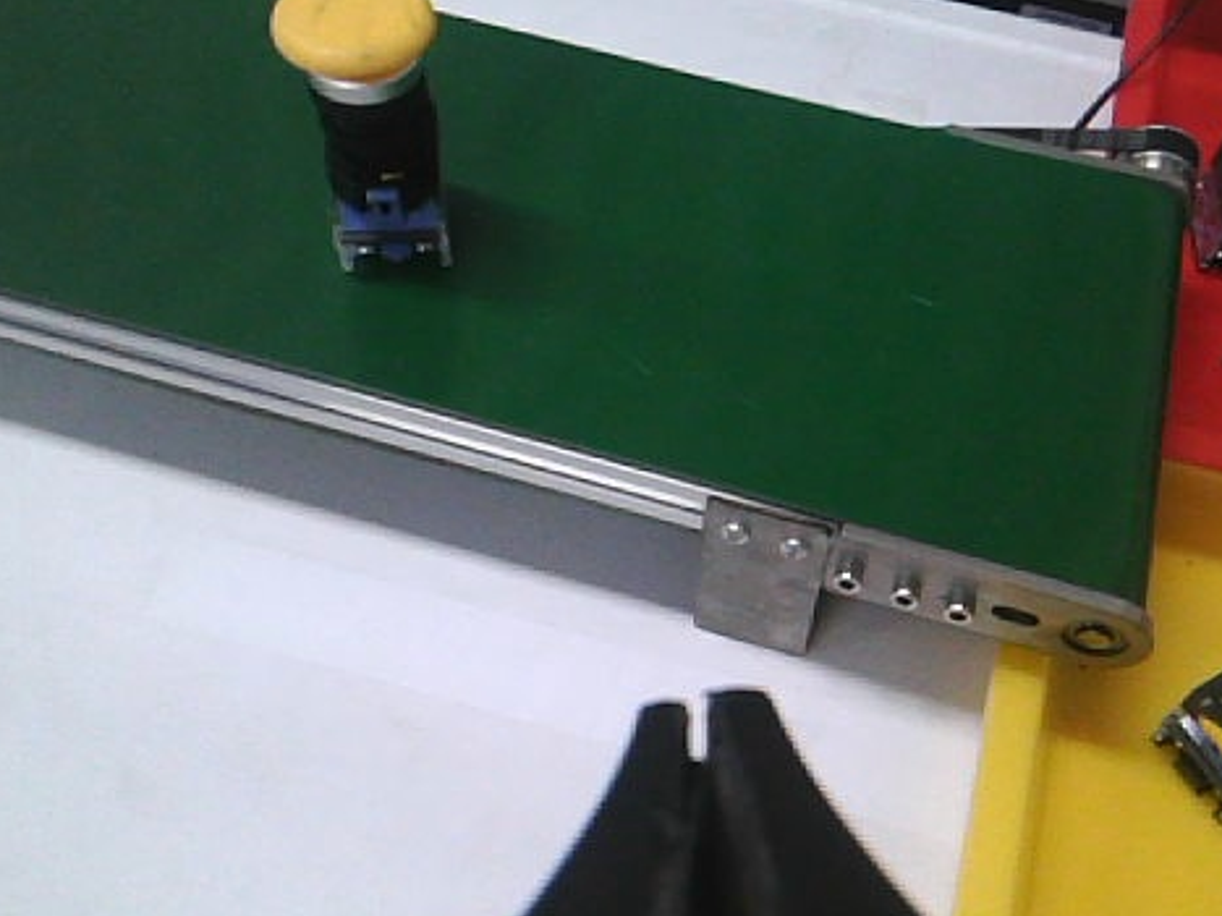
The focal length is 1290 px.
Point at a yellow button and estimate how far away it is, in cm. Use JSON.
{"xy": [362, 24], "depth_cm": 29.9}
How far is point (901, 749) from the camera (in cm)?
36.2
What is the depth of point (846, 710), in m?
0.37
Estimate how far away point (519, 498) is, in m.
0.40
